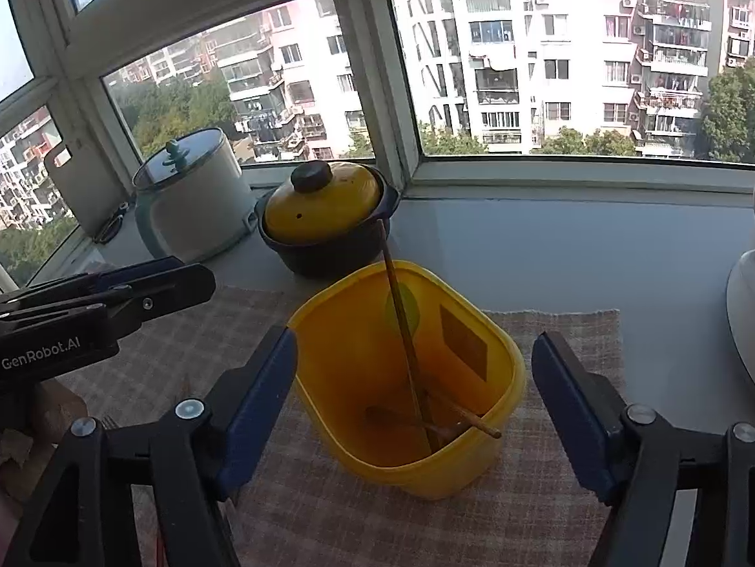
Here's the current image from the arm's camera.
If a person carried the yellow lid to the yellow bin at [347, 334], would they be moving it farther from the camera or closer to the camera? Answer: Closer.
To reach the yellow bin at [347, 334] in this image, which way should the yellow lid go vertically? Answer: Down.
